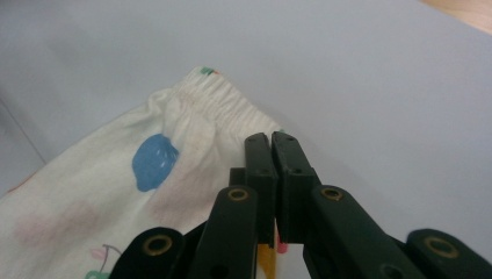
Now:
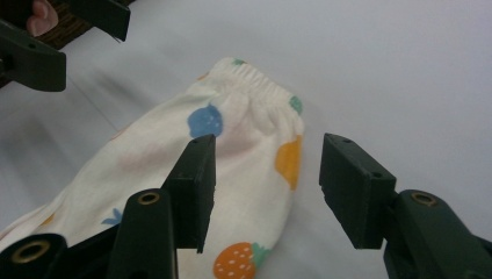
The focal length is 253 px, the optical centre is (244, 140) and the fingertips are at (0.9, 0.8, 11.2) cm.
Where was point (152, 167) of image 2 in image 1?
[73, 239]
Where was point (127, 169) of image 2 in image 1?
[29, 241]
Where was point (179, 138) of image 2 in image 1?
[119, 193]
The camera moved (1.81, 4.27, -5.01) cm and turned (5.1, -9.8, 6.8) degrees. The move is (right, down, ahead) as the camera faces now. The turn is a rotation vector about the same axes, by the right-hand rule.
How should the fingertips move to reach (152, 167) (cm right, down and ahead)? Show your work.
In image 1: (73, 239)
Lens distortion: small
Corrected for the turn = (73, 239) rotated by (-5.1, 9.8, -6.8) degrees = (138, 272)
Disparity in y = 272 - 167 = 105 px
Pixels from centre = 272 - 140 = 132 px
Depth = (focal length * move down - pixels from centre * move ahead) / disparity = (253 * 4.27 - 132 * (-5.01)) / 105 = (1080.31 - (-661.32)) / 105 = 1741.63 / 105 = 16.6 cm
Right of the camera = (x - centre x) * depth / focal length = (152 - 244) * 16.6 / 253 = -6.0 cm
Down from the camera = (y - centre y) * depth / focal length = (167 - 140) * 16.6 / 253 = 1.8 cm
Offset = (right, down, depth) - fingertips = (-6.0, 1.8, 16.6) - (0.9, 0.8, 11.2) = (-6.9, 1.0, 5.4) cm
Between the fingers? no
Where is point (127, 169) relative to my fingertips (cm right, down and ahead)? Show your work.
In image 1: (29, 241)
Lens distortion: small
Corrected for the turn = (29, 241) rotated by (-5.1, 9.8, -6.8) degrees = (101, 276)
Disparity in y = 276 - 169 = 107 px
Pixels from centre = 276 - 140 = 136 px
Depth = (focal length * move down - pixels from centre * move ahead) / disparity = (253 * 4.27 - 136 * (-5.01)) / 107 = (1080.31 - (-681.36)) / 107 = 1761.67 / 107 = 16.5 cm
Right of the camera = (x - centre x) * depth / focal length = (127 - 244) * 16.5 / 253 = -7.6 cm
Down from the camera = (y - centre y) * depth / focal length = (169 - 140) * 16.5 / 253 = 1.9 cm
Offset = (right, down, depth) - fingertips = (-7.6, 1.9, 16.5) - (0.9, 0.8, 11.2) = (-8.5, 1.1, 5.3) cm
Between the fingers? no
